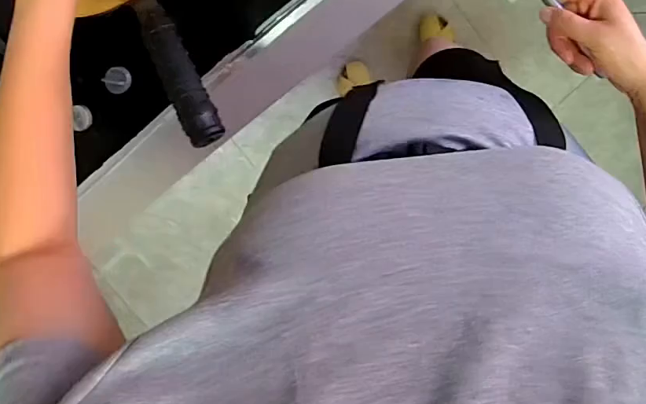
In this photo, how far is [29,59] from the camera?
299 mm

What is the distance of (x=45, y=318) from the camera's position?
1.025ft

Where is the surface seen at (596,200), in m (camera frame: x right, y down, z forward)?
(0.144, 0.006, 0.227)

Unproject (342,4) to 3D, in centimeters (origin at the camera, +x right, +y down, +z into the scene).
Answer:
(2.7, -25.2, 58.4)

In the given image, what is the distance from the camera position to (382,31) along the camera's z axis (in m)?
1.36

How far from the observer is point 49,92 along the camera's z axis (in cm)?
31.2

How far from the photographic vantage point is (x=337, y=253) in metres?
0.24

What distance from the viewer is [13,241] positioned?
309 mm

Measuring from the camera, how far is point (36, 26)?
0.29m

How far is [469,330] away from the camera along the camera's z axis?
7.86 inches

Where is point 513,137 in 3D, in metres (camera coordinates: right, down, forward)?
(0.146, -0.044, 0.348)

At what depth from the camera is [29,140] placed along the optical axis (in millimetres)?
309
